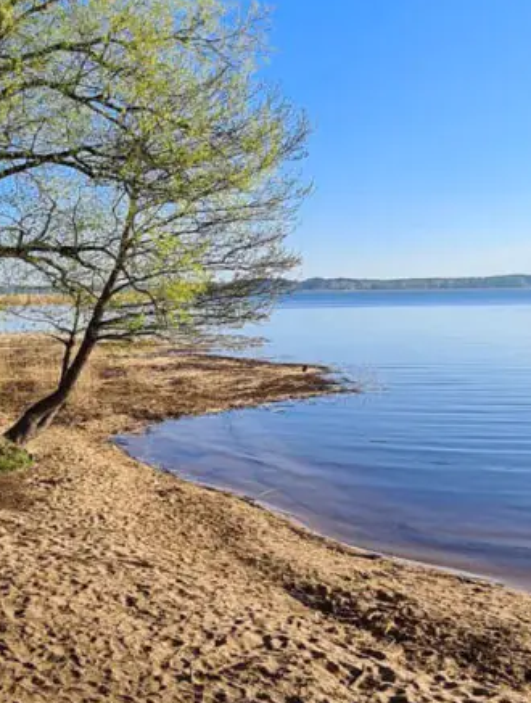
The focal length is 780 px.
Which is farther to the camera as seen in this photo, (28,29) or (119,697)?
(28,29)

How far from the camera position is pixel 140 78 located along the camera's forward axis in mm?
12245

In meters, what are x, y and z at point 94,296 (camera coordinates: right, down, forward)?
(-3.17, -1.01, 14.02)

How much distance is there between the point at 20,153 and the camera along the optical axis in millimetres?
12415

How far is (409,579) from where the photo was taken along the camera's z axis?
10958 mm

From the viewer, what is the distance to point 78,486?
13.0m

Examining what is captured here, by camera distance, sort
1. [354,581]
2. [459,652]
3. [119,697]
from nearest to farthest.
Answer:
[119,697] → [459,652] → [354,581]

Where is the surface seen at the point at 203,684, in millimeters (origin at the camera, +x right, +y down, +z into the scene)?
(-526, 2700, 6411)

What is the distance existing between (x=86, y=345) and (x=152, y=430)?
34.0 ft

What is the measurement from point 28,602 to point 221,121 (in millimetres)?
8519

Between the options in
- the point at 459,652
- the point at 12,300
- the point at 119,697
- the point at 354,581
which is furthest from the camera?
the point at 12,300

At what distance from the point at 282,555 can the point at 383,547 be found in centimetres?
261

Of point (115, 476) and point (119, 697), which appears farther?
point (115, 476)

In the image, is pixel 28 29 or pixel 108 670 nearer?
pixel 108 670

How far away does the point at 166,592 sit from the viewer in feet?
28.1

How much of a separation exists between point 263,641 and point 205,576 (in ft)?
7.12

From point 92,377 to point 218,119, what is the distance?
23.5 m

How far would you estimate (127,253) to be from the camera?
44.3 feet

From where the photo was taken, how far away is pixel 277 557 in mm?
11152

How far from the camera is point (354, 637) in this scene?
8.28m

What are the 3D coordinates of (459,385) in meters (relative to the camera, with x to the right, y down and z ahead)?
(8.14, 1.41, 34.97)

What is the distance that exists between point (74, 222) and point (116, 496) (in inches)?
189

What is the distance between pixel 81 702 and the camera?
5843 millimetres
